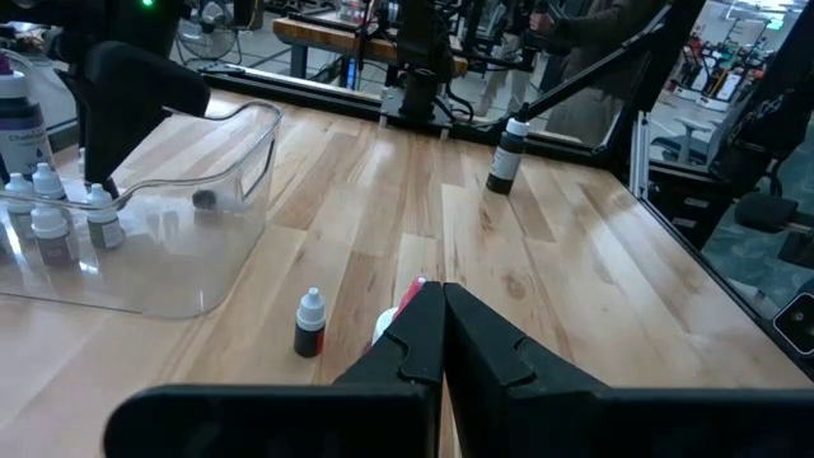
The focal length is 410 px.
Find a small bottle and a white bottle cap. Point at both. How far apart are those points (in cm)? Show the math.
Small bottle: pixel (510, 150), depth ≈ 53.1 cm
White bottle cap: pixel (312, 303), depth ≈ 25.4 cm
Gap in the image plane ≈ 24.2 cm
Depth gap = 53.1 - 25.4 = 27.7 cm
Total distance = √(gap in the image plane² + depth gap²) = √(24.2² + 27.7²) = 36.8 cm
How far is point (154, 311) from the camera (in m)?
0.274
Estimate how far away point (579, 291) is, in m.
0.397
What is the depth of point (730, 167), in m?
0.741
